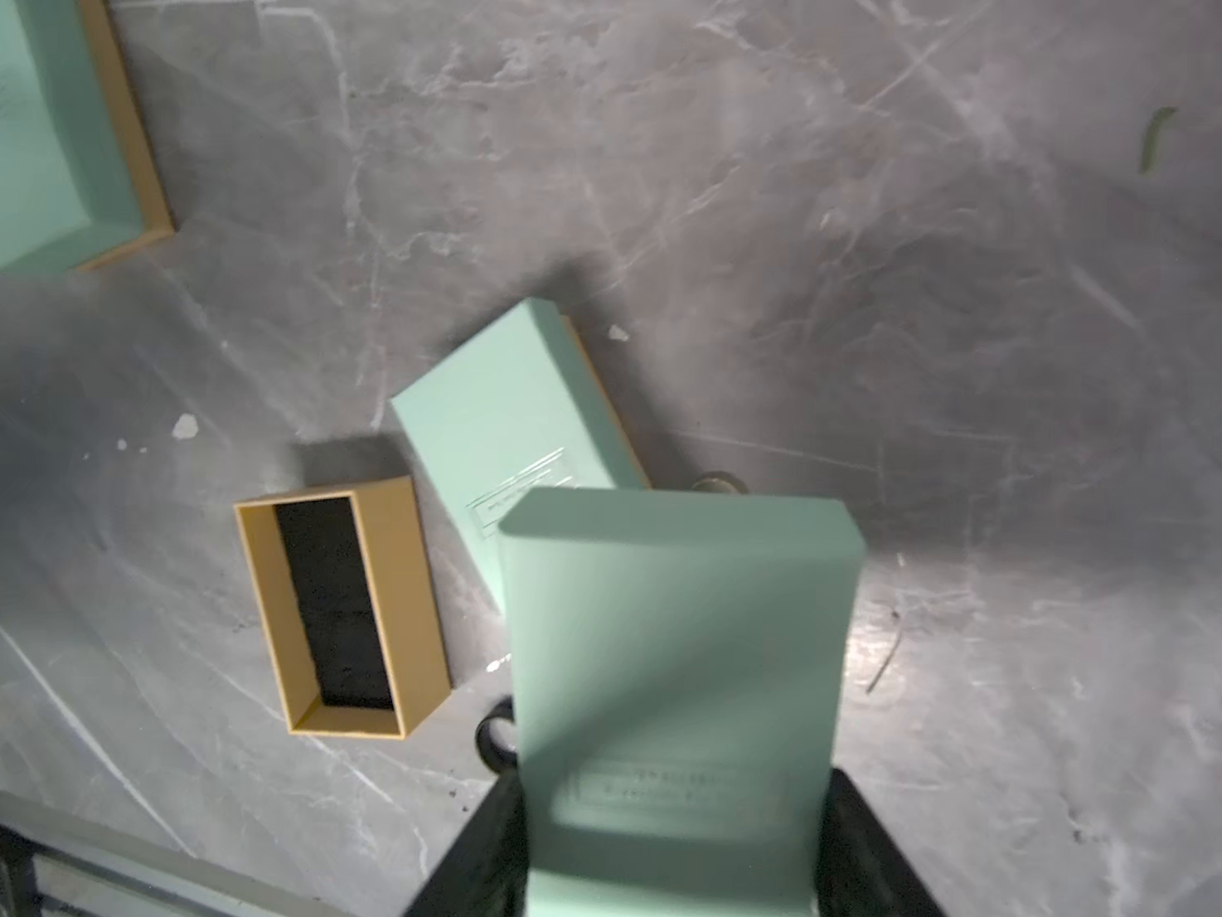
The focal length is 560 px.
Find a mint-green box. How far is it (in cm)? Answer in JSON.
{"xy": [699, 799], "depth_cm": 8.3}
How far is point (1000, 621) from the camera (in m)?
0.152
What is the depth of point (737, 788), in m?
0.082
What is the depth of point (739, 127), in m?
0.146
